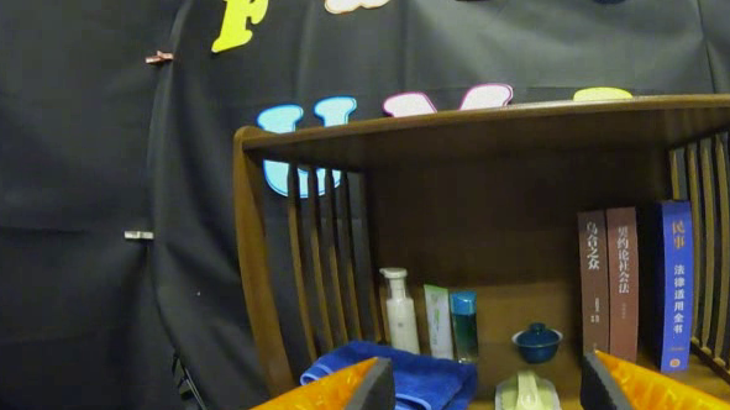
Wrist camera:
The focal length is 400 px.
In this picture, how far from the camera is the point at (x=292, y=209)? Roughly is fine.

About 520 mm.

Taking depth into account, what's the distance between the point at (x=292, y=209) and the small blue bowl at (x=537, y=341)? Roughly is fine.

About 403 mm.

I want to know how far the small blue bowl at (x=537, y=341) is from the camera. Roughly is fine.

About 518 mm.

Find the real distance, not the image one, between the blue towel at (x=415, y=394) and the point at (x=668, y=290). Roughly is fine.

About 343 mm.

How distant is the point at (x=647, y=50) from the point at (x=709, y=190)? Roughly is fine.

About 731 mm.

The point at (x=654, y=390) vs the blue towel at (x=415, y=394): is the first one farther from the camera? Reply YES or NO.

NO.

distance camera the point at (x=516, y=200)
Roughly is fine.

About 644 mm.

